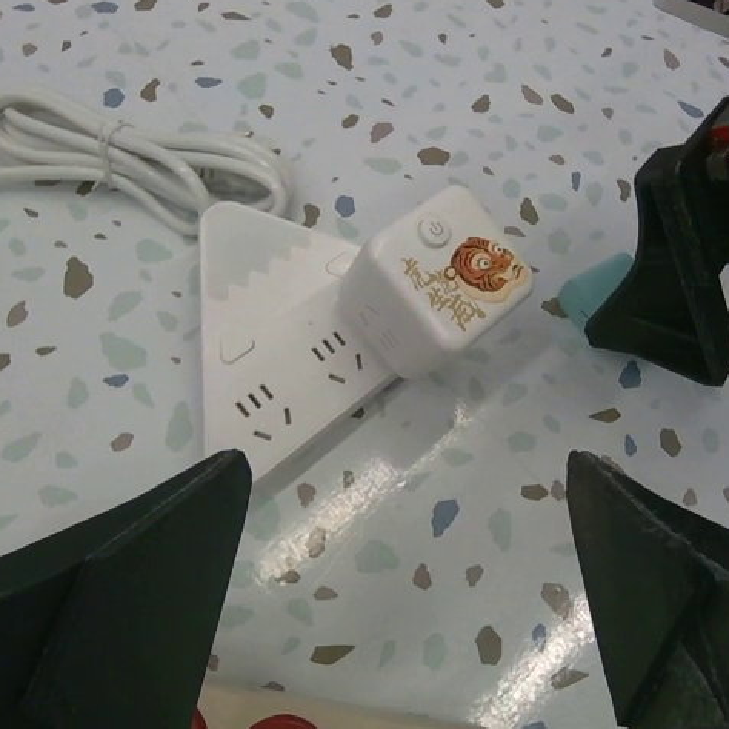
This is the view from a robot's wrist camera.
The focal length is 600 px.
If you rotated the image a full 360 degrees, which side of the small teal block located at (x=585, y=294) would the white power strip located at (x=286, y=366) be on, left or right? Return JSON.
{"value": "left"}

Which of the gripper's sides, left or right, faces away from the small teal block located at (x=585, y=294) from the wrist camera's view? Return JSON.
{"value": "left"}

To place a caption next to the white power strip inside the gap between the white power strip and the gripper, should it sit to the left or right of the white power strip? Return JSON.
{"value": "right"}

